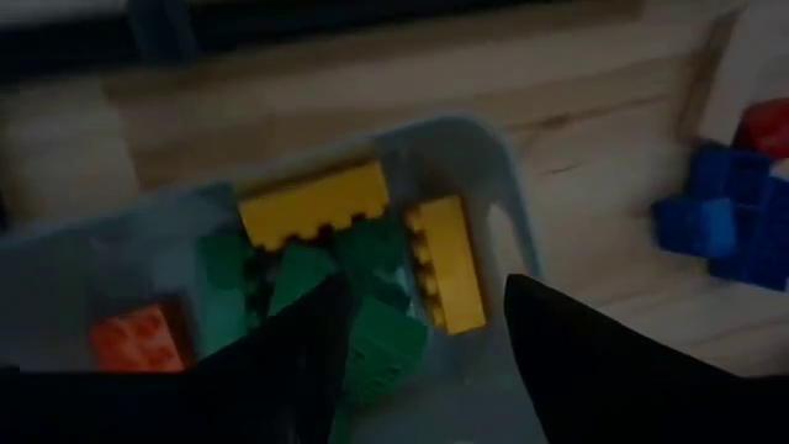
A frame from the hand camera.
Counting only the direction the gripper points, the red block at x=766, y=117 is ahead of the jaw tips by 14.3 centimeters.
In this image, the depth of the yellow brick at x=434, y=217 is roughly 18.2 centimeters.
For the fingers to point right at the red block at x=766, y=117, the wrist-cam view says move up.
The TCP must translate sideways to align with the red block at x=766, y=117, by 20.5 centimeters to the right.
